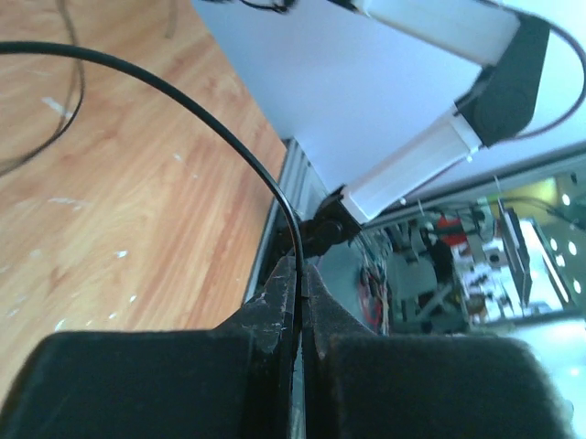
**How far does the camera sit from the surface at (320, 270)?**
736 millimetres

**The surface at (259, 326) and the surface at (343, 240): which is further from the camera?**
the surface at (343, 240)

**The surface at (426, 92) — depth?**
722 millimetres

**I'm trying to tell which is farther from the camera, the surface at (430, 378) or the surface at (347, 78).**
the surface at (347, 78)

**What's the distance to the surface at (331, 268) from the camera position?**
788 millimetres

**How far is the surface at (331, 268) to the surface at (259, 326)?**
718 millimetres

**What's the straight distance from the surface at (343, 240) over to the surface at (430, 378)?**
504 millimetres

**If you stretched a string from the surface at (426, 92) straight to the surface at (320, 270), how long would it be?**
420 millimetres

